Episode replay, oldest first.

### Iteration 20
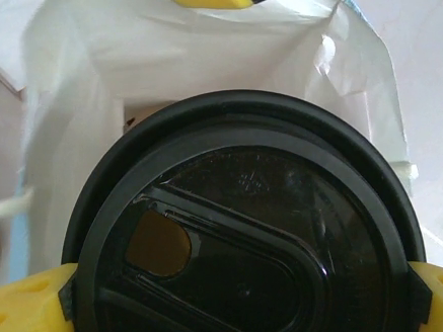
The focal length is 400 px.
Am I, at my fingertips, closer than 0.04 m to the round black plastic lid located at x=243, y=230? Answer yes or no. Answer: yes

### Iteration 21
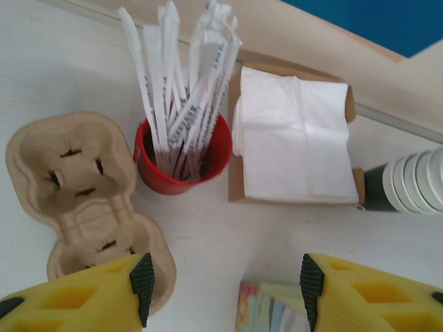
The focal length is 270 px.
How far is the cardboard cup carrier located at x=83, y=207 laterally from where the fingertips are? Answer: left: 0.134 m
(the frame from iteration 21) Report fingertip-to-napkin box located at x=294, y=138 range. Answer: around 0.353 m

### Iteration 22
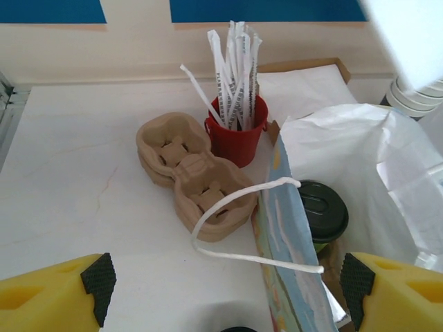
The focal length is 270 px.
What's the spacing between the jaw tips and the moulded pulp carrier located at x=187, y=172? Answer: around 0.314 m
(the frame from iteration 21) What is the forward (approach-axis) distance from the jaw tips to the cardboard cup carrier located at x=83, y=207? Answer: around 0.144 m
